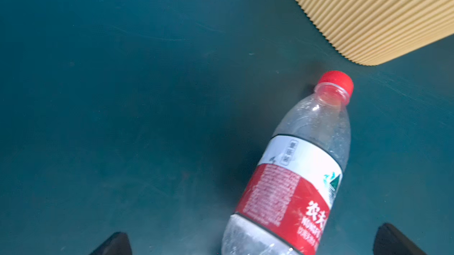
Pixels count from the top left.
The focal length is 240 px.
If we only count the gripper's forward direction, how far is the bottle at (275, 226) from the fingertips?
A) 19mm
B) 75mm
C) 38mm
C
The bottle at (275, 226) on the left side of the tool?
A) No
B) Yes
A
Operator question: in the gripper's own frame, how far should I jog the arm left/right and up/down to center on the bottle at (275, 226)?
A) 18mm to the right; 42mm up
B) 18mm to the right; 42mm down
B
